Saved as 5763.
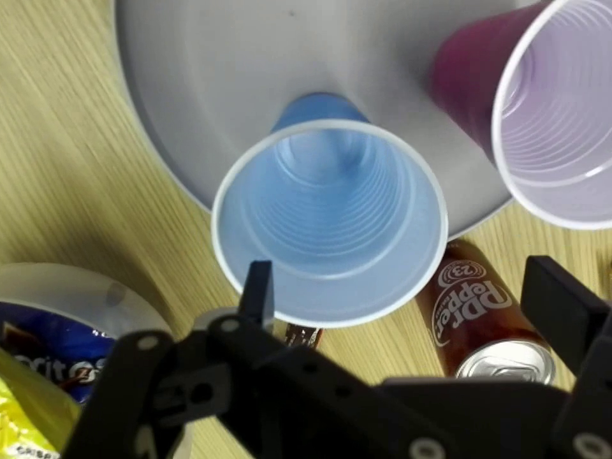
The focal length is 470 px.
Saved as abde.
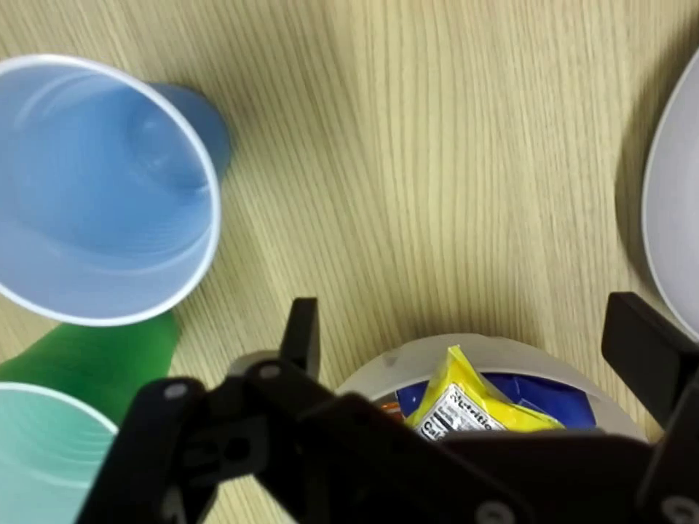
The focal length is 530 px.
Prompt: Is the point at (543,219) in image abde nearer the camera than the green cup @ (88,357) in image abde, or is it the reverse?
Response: The green cup @ (88,357) in image abde

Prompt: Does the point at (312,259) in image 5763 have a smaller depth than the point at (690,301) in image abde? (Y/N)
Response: Y

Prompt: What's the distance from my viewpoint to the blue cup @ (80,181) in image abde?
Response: 23.7 cm

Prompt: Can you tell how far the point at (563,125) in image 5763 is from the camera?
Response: 22.4 cm

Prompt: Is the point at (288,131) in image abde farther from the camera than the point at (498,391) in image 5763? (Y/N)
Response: Y

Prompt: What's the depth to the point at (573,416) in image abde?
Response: 27.4 cm

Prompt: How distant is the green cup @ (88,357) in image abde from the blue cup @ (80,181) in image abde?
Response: 7.8 cm

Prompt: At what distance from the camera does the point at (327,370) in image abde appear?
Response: 34.7 cm

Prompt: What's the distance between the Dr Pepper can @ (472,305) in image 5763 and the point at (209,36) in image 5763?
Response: 21.1 cm

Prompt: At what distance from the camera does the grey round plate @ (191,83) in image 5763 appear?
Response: 26.8 cm

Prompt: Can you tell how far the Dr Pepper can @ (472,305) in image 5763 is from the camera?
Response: 26.2 cm

